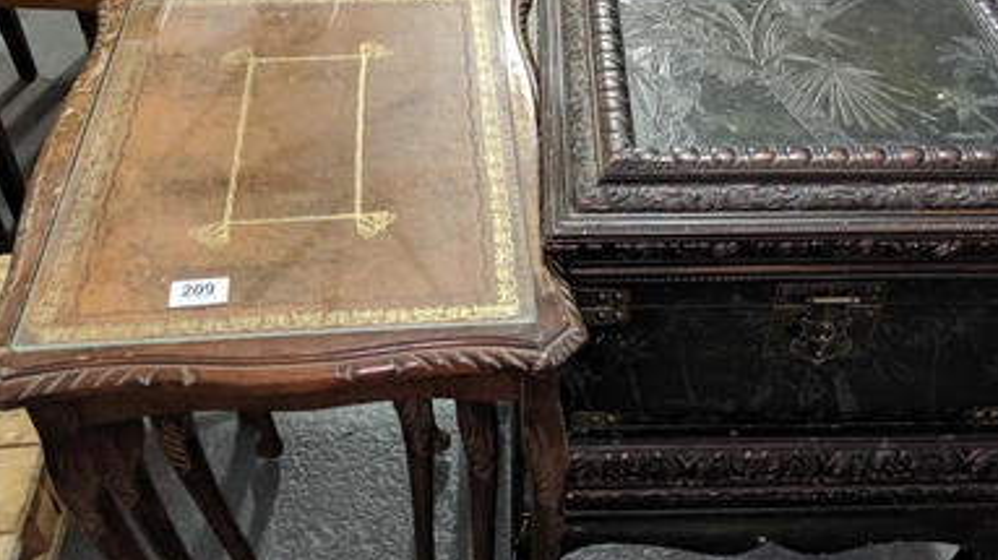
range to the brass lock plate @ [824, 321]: 1079 millimeters.
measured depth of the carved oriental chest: 1021 millimeters.
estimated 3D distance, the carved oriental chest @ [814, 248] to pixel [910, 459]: 240 millimeters.
